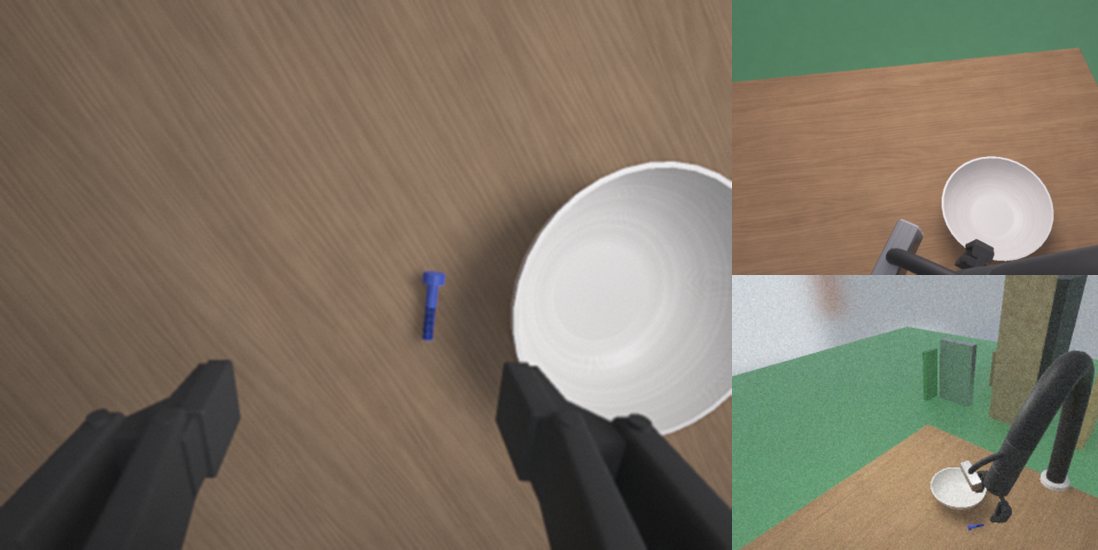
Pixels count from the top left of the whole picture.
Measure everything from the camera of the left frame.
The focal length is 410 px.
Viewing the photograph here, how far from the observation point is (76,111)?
248 millimetres

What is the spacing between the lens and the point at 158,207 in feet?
0.86

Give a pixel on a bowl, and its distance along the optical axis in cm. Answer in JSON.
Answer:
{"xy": [634, 295], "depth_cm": 30.3}

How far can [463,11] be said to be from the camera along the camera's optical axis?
0.26 meters

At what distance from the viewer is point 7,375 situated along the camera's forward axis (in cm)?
27.0

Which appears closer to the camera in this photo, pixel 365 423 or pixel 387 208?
pixel 387 208

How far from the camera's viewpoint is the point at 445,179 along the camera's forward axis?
27.8 cm

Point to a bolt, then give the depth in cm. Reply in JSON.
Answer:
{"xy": [431, 301], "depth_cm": 28.0}

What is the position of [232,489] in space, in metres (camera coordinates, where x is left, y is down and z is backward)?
(0.098, 0.156, -0.300)

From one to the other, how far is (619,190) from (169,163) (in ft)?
0.95

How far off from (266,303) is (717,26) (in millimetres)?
360

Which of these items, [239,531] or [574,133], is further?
[239,531]

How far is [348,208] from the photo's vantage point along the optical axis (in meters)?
0.28

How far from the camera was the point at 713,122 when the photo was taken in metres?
0.29

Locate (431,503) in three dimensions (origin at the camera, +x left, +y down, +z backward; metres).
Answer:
(-0.051, 0.177, -0.319)

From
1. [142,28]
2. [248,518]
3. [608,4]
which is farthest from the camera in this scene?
[248,518]

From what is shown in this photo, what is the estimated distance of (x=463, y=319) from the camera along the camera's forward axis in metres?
0.30

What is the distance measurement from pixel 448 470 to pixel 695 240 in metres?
0.24

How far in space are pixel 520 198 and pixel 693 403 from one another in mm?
181
